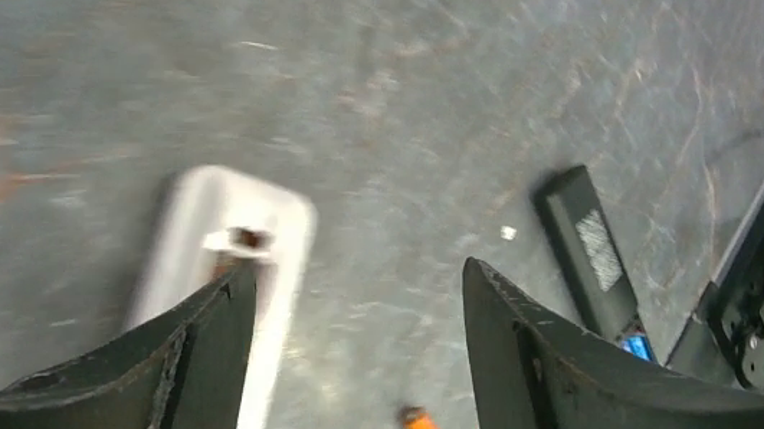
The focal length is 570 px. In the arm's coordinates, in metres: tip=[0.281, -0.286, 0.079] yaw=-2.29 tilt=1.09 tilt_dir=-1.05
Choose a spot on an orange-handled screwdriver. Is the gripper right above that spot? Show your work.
Orange-handled screwdriver: pixel (419, 425)
Going straight down, the gripper lands at: (278, 278)
Gap right in the picture ≈ 0.070 m
Gap up in the picture ≈ -0.062 m
Picture right, in the arm's axes = (cos(yaw), sin(yaw)) = (cos(-2.29), sin(-2.29)) = (-0.659, -0.752)
Picture up, in the arm's axes = (-sin(yaw), cos(yaw)) = (0.752, -0.659)
Move = gap right × picture right + gap up × picture up = 0.070 × (-0.659, -0.752) + (-0.062) × (0.752, -0.659) = (-0.093, -0.012) m
New position = tip + move = (0.281, -0.286) + (-0.093, -0.012) = (0.188, -0.298) m
Length of the move = √((-0.093)² + (-0.012)²) = 0.094 m
Lined up (within 0.02 m)? 0.094 ≥ 0.02, so no
